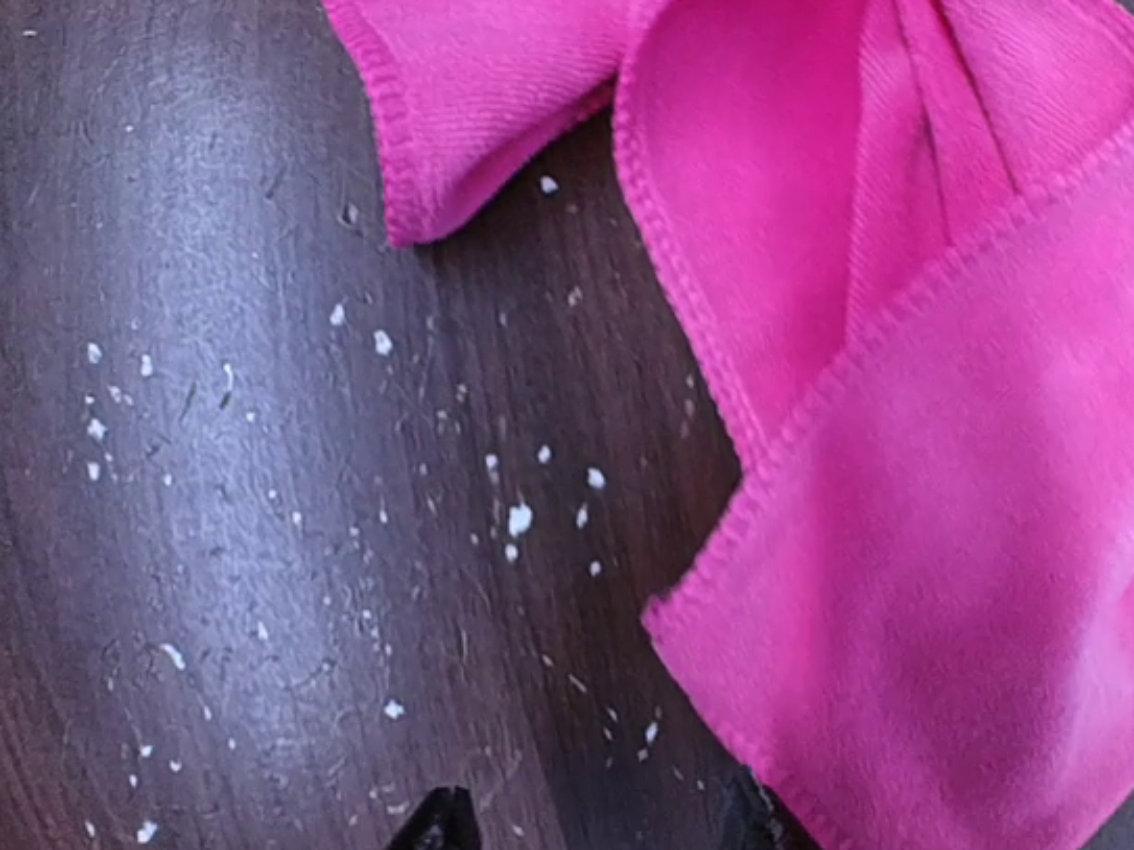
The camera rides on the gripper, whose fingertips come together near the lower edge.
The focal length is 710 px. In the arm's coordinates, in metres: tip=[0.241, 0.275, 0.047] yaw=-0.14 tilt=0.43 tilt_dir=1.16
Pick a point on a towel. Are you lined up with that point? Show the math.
Towel: at (894, 153)
Where the gripper would land: (578, 730)
Error right in the picture ≈ 0.059 m
Error up in the picture ≈ 0.107 m
Picture right, in the arm's axes = (cos(yaw), sin(yaw)) = (cos(-0.14), sin(-0.14)) = (0.990, -0.140)
Picture up, in the arm's axes = (-sin(yaw), cos(yaw)) = (0.140, 0.990)
Move = error right × picture right + error up × picture up = 0.059 × (0.990, -0.140) + 0.107 × (0.140, 0.990) = (0.073, 0.098) m
Target = tip + move = (0.241, 0.275) + (0.073, 0.098) = (0.314, 0.373) m
Length of the move = √(0.073² + 0.098²) = 0.122 m
Lined up (within 0.02 m)? 0.122 ≥ 0.02, so no
